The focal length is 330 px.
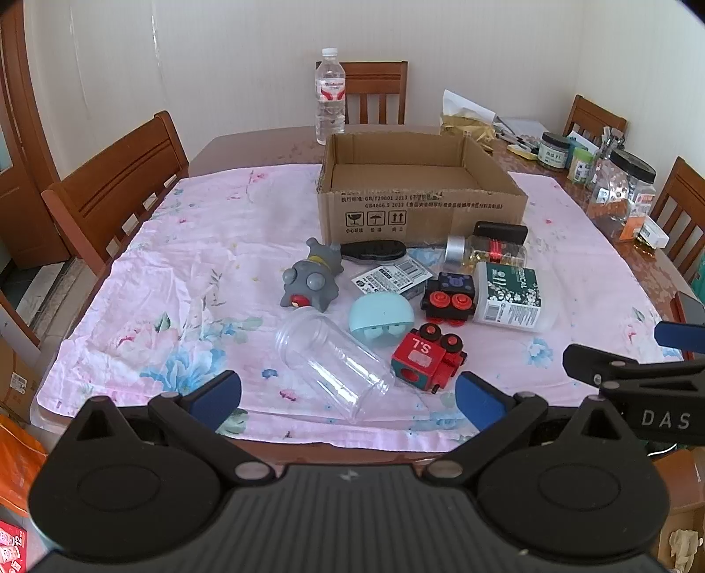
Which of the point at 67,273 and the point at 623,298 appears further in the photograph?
the point at 67,273

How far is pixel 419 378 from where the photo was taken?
0.821 feet

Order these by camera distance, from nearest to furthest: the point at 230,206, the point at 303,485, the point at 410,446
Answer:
the point at 303,485
the point at 410,446
the point at 230,206

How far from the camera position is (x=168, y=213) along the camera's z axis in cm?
47.3

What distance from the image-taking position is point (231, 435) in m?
0.228

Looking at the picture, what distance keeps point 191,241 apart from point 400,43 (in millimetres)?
1301

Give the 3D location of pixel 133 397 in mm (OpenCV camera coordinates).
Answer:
(-198, 94, 246)

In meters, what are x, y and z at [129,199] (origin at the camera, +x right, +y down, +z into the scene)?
(-0.438, -0.193, 0.530)

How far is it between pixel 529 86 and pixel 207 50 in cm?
152.7

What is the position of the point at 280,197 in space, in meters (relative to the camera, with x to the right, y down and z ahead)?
(-0.106, -0.154, 0.488)

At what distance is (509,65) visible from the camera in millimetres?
1126

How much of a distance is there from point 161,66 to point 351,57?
88.5 centimetres

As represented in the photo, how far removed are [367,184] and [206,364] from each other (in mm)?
360

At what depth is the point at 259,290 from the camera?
0.344 meters

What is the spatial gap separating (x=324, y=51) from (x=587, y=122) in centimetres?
135.7

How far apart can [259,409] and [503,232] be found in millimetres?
318

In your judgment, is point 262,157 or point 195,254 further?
point 262,157

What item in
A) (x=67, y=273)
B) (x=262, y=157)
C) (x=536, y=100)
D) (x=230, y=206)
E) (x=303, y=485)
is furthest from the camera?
(x=67, y=273)

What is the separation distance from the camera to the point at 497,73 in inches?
45.92

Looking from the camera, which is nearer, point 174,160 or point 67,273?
point 174,160

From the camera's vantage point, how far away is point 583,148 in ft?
1.856

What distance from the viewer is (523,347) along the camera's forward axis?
0.934 feet

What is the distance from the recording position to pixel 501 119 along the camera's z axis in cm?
128.7
